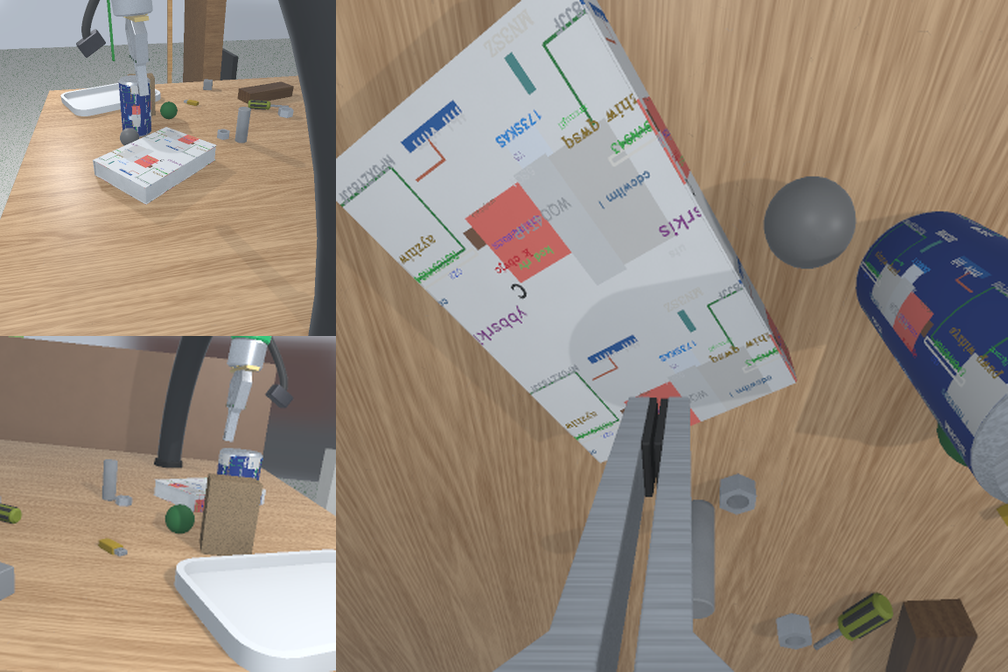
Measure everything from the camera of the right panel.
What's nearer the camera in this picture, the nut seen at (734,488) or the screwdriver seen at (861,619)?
the nut
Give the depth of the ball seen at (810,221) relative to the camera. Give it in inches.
6.3 inches
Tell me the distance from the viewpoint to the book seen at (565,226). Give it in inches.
7.0 inches
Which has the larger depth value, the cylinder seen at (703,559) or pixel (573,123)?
the cylinder seen at (703,559)
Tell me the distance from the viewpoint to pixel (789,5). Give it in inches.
6.1 inches
